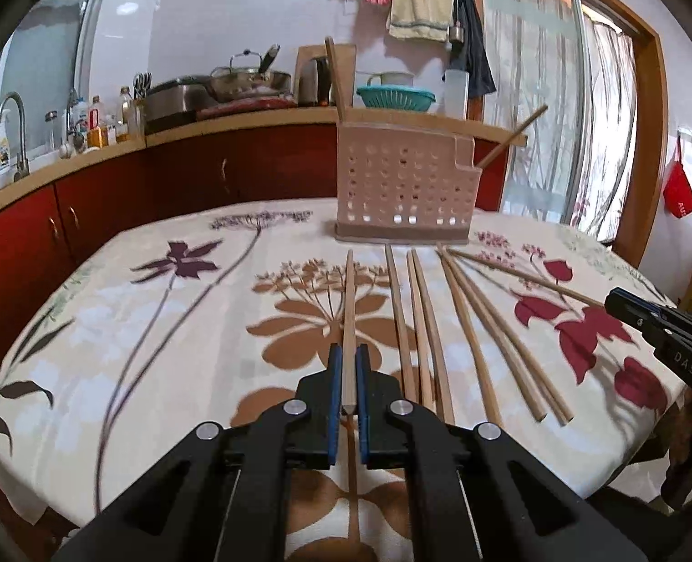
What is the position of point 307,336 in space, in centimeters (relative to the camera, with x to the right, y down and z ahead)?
(-2.8, 4.1, 20.4)

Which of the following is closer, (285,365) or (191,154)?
(285,365)

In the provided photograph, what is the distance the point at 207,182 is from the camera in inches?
28.82

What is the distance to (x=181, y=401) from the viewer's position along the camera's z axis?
144 millimetres

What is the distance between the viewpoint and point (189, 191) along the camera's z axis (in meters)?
0.753

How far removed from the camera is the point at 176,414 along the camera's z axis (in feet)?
0.444

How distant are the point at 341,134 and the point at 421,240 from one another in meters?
0.164

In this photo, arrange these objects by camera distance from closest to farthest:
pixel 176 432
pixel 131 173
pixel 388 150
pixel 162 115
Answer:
pixel 176 432
pixel 388 150
pixel 131 173
pixel 162 115

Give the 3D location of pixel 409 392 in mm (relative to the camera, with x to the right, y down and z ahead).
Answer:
(39, 67, 158)

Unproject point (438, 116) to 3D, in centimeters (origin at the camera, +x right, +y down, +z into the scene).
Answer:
(21.8, -39.2, 56.0)

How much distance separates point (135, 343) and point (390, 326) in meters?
0.213

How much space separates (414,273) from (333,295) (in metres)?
0.094

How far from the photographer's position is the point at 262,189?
0.730 metres

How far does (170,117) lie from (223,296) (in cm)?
97.2

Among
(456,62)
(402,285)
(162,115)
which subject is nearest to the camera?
(402,285)

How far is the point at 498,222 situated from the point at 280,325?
0.443 m

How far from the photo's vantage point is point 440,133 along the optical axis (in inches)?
10.93

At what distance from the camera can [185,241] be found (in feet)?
1.165

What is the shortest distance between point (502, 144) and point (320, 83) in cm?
76.5

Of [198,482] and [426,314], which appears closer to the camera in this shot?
[198,482]

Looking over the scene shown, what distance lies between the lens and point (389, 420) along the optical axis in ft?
0.231

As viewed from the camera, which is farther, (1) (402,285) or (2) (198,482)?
(1) (402,285)

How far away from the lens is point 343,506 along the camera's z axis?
0.100 meters
